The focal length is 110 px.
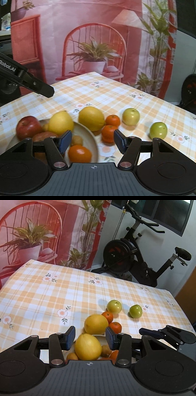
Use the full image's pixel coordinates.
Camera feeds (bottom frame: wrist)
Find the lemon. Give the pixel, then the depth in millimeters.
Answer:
(88, 347), 201 millimeters

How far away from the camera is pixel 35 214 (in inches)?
14.34

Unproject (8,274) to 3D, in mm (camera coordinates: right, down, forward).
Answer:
(-451, -129, 430)

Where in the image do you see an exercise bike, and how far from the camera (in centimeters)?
(134, 260), 131.1 centimeters

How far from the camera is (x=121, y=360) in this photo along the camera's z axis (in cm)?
6.1

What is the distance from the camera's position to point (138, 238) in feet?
4.55

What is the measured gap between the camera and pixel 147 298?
0.51 metres

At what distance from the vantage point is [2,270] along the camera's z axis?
38.7cm

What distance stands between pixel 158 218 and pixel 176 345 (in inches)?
68.42

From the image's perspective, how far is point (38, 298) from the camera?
0.32m

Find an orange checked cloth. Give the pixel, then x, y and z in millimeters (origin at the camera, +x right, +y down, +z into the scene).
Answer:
(47,298), at (-160, 0, 334)

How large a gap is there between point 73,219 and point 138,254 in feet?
2.96

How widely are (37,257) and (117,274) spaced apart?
1.19 meters

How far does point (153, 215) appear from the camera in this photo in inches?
45.96

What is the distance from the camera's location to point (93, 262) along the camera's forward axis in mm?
1614

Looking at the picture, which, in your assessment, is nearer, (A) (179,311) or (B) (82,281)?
(B) (82,281)

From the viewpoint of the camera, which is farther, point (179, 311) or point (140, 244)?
point (140, 244)

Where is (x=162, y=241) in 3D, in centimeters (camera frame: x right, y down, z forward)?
(86.3, -74.5, 116.7)

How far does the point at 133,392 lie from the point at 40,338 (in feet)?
0.85

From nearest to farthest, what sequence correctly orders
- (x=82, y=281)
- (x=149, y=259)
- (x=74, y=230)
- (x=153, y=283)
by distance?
(x=82, y=281) < (x=74, y=230) < (x=153, y=283) < (x=149, y=259)

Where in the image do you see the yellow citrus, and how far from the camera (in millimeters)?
(96,324), 259 millimeters
